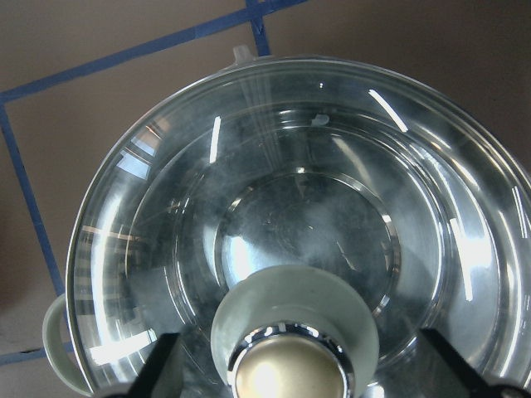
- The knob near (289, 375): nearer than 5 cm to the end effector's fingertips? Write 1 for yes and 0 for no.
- 1
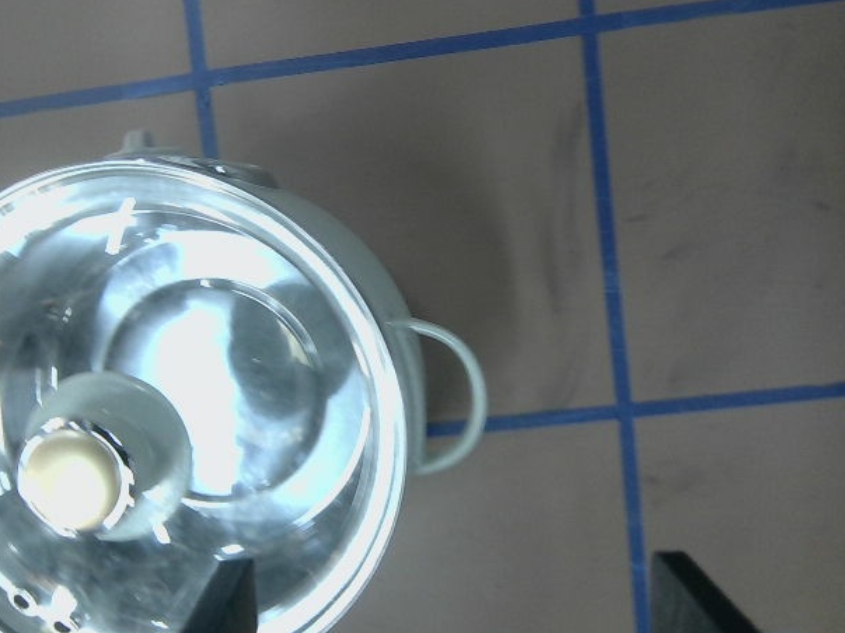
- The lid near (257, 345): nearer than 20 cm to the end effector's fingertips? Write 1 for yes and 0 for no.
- 0
